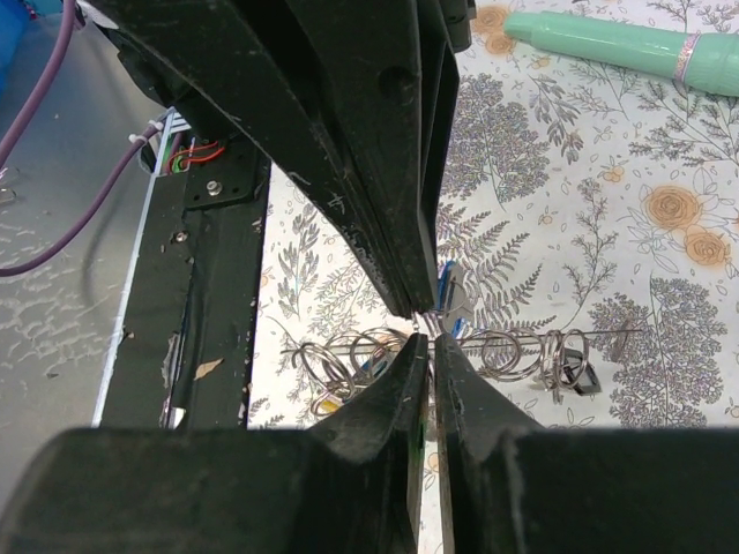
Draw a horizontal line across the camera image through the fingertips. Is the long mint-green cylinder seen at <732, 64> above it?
yes
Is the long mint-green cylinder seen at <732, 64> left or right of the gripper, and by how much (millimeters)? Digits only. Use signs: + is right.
231
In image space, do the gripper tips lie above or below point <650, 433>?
above
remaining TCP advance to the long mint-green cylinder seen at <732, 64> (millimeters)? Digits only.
292
